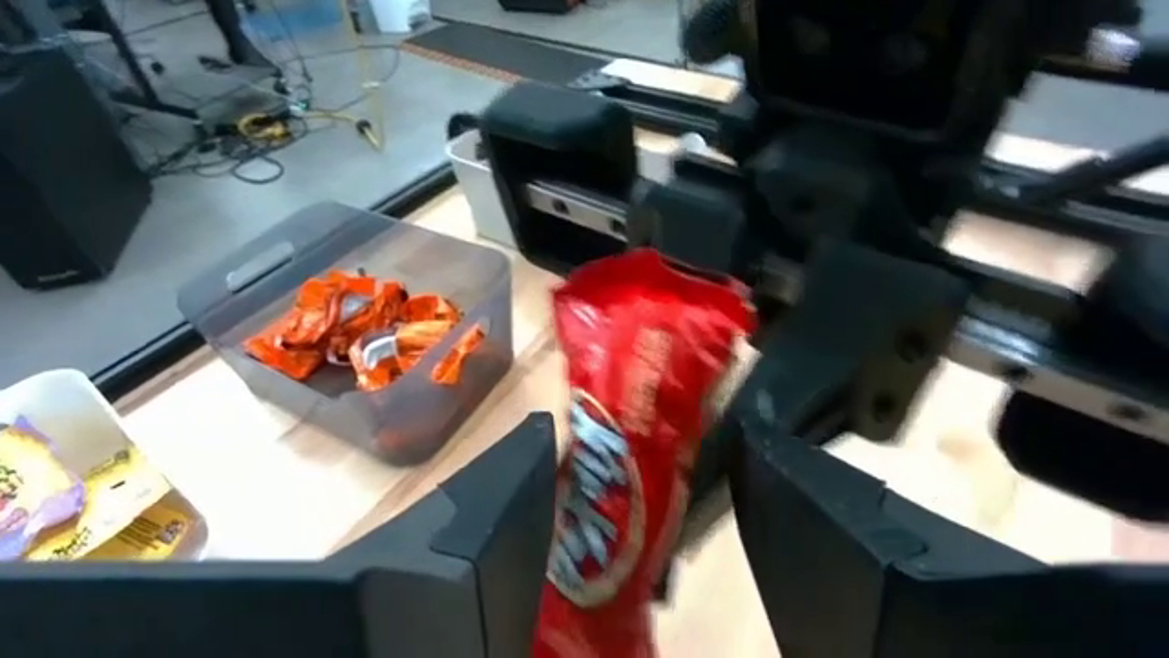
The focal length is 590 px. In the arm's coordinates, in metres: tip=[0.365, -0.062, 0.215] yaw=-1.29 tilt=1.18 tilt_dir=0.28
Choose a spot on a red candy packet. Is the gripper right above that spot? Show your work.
Red candy packet: pixel (643, 430)
Going straight down, the gripper lands at: (644, 438)
Gap right in the picture: about -0.001 m
Gap up in the picture: about -0.007 m
Picture right, in the arm's axes = (cos(yaw), sin(yaw)) = (cos(-1.29), sin(-1.29)) = (0.277, -0.961)
Picture up, in the arm's axes = (-sin(yaw), cos(yaw)) = (0.961, 0.277)
Move = gap right * picture right + gap up * picture up = -0.001 * (0.277, -0.961) + (-0.007) * (0.961, 0.277) = (-0.007, -0.001) m
New position = tip + move = (0.365, -0.062) + (-0.007, -0.001) = (0.358, -0.063) m
Length of the move = sqrt((-0.007)^2 + (-0.001)^2) = 0.007 m
Lined up (within 0.02 m)? 0.007 < 0.02, so yes
